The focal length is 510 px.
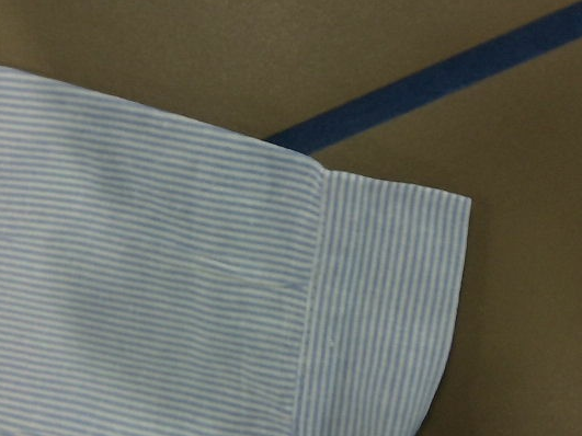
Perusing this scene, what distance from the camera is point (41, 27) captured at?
0.160 meters

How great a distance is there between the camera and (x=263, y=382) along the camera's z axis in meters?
0.158

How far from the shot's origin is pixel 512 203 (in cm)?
14.8

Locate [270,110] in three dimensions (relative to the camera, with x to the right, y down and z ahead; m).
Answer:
(-0.006, -0.033, 0.154)

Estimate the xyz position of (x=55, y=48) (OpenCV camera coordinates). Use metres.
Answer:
(-0.074, -0.053, 0.160)

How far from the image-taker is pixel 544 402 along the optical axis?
0.499 feet

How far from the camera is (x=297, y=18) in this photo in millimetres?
151

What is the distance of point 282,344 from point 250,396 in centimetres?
2.0

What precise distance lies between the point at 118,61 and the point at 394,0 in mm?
86

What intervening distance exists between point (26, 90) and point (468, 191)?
0.140 meters

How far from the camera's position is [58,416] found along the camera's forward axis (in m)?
0.167

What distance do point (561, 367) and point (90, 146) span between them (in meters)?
0.160

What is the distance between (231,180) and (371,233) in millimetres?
46

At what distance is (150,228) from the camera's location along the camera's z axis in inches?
6.35

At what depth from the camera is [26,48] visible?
0.529ft

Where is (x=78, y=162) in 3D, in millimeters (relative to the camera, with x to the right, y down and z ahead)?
(-67, -17, 162)

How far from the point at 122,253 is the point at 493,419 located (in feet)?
0.413

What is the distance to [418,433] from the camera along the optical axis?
0.157m
